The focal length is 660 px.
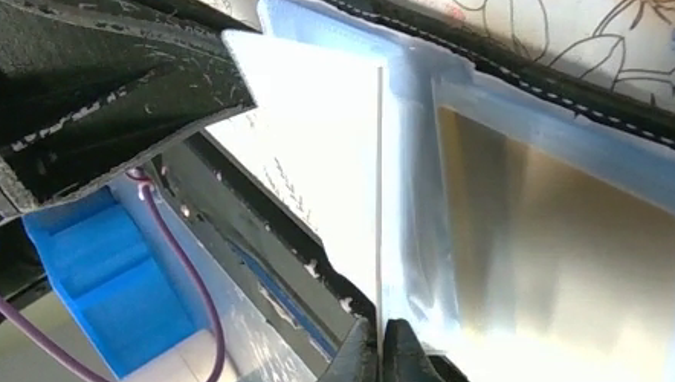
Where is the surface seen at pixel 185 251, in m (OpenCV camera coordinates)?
(-0.133, 0.054, 0.591)

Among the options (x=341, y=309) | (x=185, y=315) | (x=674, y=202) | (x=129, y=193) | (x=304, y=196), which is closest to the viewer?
(x=674, y=202)

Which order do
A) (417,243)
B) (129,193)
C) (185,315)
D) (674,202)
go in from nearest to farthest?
(674,202) < (417,243) < (129,193) < (185,315)

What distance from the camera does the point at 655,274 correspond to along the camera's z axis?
10.5 cm

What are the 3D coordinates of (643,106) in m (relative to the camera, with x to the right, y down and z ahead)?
(0.048, -0.013, 0.101)

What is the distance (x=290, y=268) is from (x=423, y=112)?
0.653 ft

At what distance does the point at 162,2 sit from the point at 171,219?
16.01 inches

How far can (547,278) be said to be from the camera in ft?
0.430

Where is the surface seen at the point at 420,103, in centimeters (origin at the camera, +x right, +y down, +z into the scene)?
(1.8, -1.8, 14.0)

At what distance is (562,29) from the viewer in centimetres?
10.8

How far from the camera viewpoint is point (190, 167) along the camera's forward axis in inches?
15.77

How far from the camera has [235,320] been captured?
551mm

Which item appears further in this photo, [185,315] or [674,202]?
[185,315]

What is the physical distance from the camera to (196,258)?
1.824 ft

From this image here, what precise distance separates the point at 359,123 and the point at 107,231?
734mm

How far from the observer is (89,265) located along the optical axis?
2.624 feet

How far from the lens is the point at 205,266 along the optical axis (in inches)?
21.24

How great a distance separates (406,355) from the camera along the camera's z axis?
0.366 ft

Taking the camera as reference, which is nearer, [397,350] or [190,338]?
[397,350]

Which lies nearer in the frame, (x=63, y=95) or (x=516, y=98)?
(x=516, y=98)

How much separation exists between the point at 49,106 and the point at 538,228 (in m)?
0.128

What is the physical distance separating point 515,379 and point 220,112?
11.3 centimetres

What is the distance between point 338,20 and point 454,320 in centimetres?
8.1
